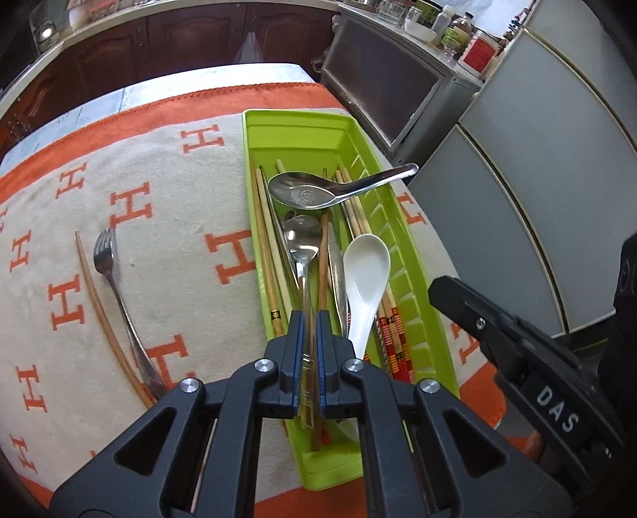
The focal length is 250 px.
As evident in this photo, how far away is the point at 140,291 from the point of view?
0.152 meters

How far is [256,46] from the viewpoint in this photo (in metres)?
0.673

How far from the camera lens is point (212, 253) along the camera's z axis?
0.592 feet

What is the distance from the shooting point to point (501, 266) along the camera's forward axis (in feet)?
1.419

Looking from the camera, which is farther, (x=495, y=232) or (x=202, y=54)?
(x=202, y=54)

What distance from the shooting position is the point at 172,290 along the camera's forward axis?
0.524 feet

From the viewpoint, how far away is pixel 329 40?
75.5 cm

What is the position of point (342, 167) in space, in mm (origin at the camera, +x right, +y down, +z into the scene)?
(32, -86, 245)

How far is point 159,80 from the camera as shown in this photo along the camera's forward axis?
0.277m

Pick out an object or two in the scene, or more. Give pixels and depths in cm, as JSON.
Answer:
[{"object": "green tray", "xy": [414, 287], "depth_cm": 17.0}, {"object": "fork", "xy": [104, 255], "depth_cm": 13.7}, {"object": "bench", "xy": [131, 223], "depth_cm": 17.2}, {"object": "steel spoon", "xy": [305, 239], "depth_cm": 19.0}]

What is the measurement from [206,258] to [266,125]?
0.459 feet

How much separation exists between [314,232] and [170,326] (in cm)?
13.2

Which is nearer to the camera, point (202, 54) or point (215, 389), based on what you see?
point (215, 389)

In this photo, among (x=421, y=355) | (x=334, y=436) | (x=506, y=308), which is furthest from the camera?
(x=506, y=308)

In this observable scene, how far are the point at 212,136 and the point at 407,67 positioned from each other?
601 mm

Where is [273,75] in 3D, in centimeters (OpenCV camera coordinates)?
(-6.6, -29.8, 33.6)

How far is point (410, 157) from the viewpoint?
64.9cm

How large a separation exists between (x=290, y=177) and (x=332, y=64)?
0.914 metres
